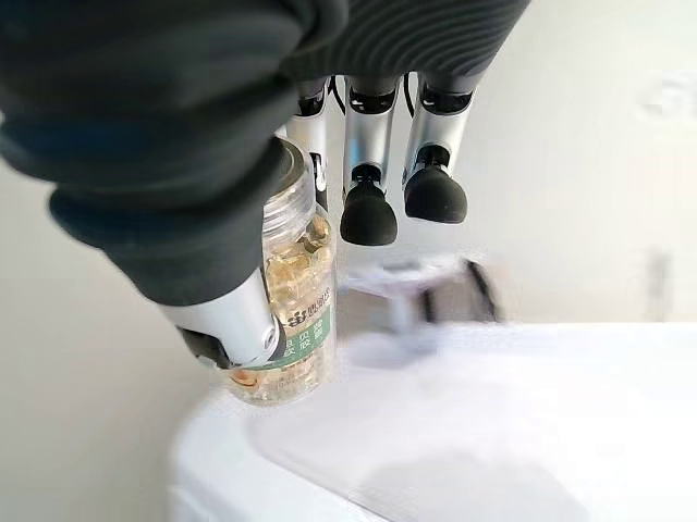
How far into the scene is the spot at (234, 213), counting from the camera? 52 millimeters
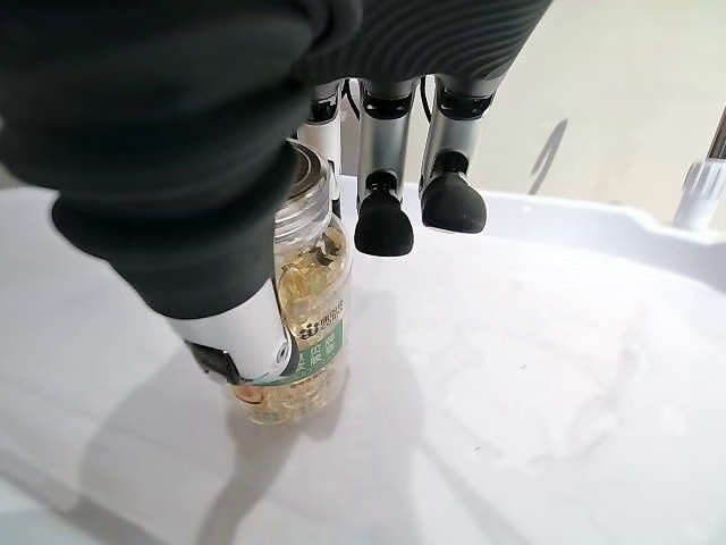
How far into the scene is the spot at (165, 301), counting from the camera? 60 millimeters
